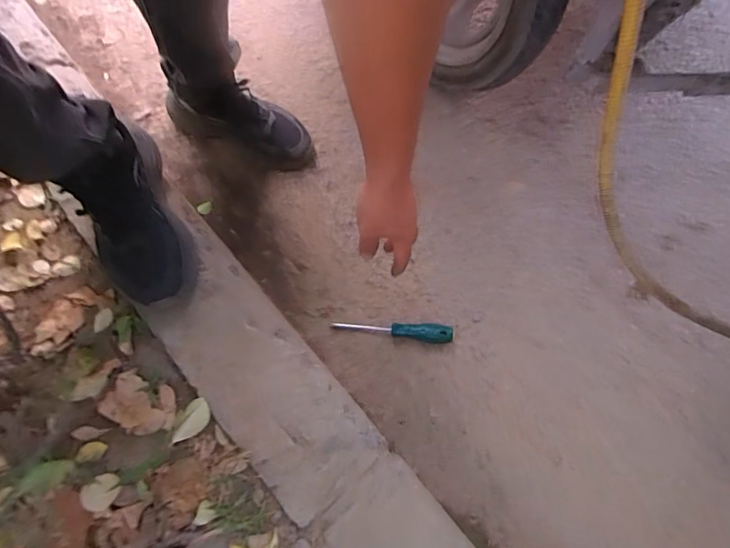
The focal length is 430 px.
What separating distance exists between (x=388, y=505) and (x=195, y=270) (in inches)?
14.60

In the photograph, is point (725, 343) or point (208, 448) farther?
point (725, 343)

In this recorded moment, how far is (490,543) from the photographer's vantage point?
59.1cm

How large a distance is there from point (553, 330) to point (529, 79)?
1.655ft

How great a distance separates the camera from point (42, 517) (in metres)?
0.464

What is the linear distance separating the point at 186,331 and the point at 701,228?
0.877 meters

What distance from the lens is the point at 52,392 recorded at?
51.7 centimetres

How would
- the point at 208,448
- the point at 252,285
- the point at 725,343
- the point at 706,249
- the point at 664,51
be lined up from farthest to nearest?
1. the point at 664,51
2. the point at 706,249
3. the point at 725,343
4. the point at 252,285
5. the point at 208,448

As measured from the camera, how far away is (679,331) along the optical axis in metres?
0.708

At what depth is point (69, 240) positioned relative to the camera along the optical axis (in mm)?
578

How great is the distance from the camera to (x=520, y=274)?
0.731 m

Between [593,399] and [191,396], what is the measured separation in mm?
593

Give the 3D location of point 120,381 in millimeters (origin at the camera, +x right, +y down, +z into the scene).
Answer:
(-301, 132, 527)

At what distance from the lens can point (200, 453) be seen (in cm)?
49.8

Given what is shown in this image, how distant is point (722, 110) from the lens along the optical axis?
0.848 meters

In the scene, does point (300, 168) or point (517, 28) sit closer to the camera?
point (517, 28)

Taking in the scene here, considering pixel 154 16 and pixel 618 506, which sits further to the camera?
pixel 618 506

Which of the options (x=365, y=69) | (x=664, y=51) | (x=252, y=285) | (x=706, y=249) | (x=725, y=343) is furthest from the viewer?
(x=664, y=51)

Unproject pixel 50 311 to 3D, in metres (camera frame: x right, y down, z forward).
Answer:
(-0.408, 0.048, 0.557)

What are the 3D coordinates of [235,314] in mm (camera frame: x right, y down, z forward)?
(-164, 51, 543)

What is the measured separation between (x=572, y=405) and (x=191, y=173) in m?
0.746

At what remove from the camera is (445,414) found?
653 millimetres

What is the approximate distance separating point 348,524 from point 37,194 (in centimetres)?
59.9
